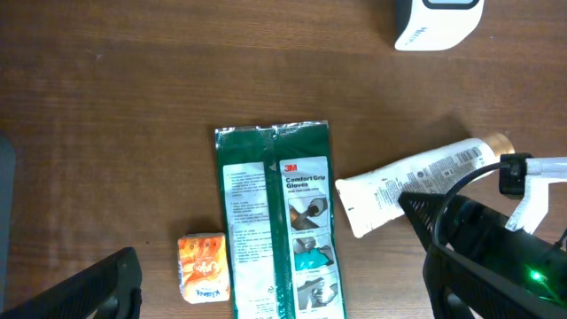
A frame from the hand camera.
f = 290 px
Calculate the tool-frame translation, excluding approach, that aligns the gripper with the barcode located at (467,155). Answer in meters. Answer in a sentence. To line the gripper up with the barcode located at (467,155) in its own frame, it should move 0.230 m to the right and 0.081 m down.
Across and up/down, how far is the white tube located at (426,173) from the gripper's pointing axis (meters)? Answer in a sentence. The in-plane displacement from the gripper axis to the white tube located at (426,173) amounts to 0.178 m to the right and 0.100 m down.
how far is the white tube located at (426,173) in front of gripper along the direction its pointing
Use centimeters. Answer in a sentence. In the pointing direction, the distance still to close between the jaws and the white tube located at (426,173) is 24.4 cm.
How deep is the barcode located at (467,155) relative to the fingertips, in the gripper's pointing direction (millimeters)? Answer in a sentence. In the pointing direction, the distance still to close between the jaws and the barcode located at (467,155) is 255 mm.
